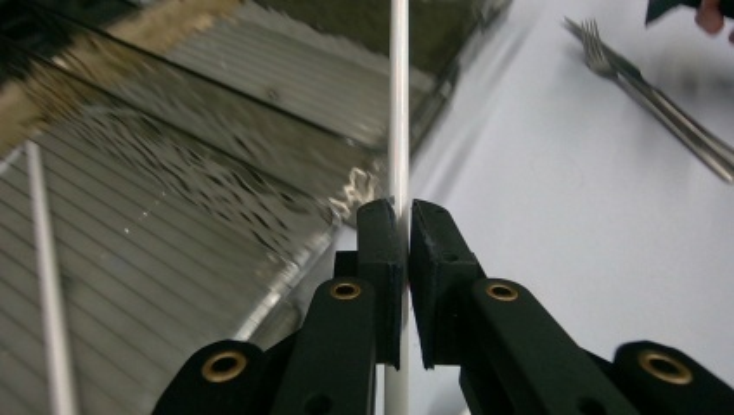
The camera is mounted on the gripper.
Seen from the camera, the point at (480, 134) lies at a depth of 11.7 in.
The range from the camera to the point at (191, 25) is 13.5 in.
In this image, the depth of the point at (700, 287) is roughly 9.3 in.
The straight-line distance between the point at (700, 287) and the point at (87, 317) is 14.1 in.
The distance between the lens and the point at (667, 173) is 11.4 in.
